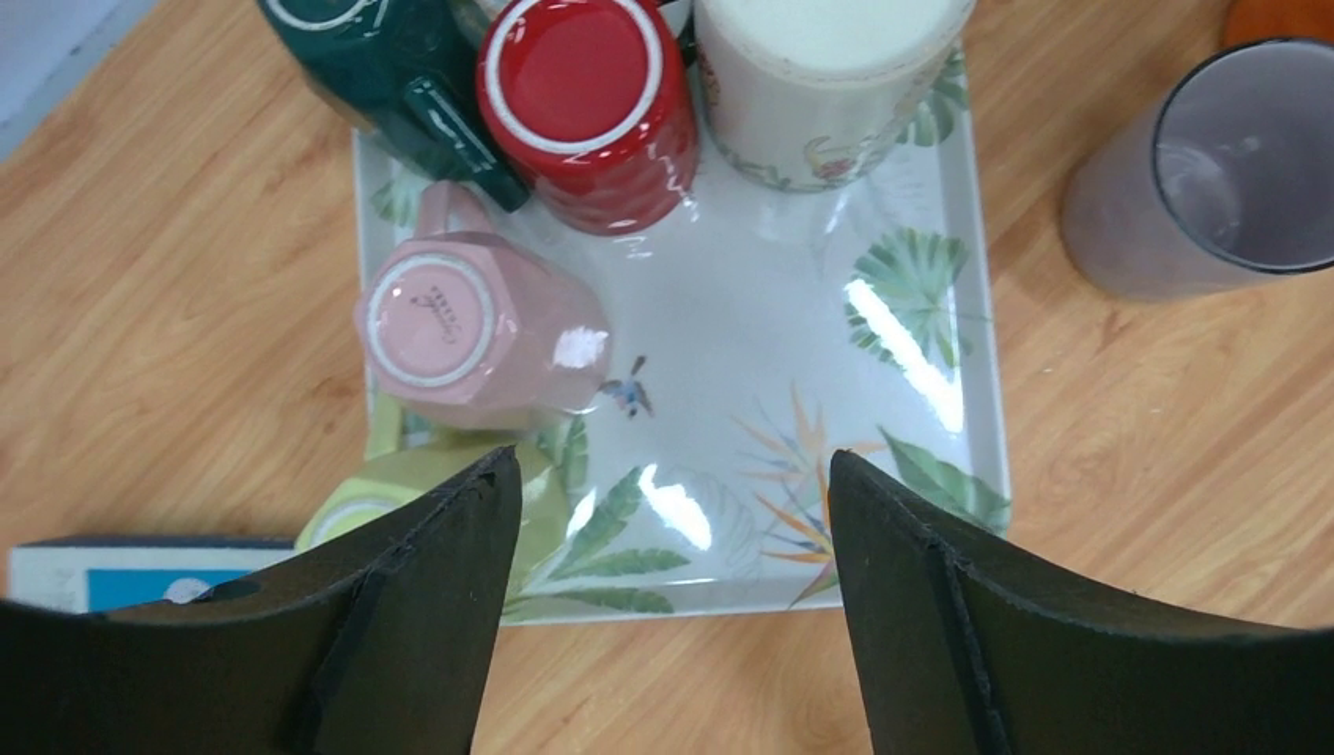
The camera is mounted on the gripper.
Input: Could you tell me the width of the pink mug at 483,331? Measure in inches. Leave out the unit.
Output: 2.8
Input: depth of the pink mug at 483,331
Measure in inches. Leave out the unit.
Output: 9.3
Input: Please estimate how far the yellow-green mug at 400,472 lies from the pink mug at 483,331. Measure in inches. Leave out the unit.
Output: 2.5
